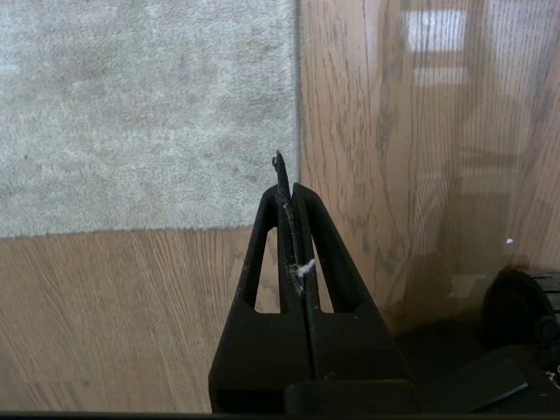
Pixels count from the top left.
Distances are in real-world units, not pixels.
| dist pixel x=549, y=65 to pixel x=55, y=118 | 56.2 cm |
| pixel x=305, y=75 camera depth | 43.0 cm |
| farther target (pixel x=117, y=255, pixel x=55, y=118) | Pixel x=117, y=255 |
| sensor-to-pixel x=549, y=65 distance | 43.3 cm |
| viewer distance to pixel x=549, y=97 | 44.7 cm |
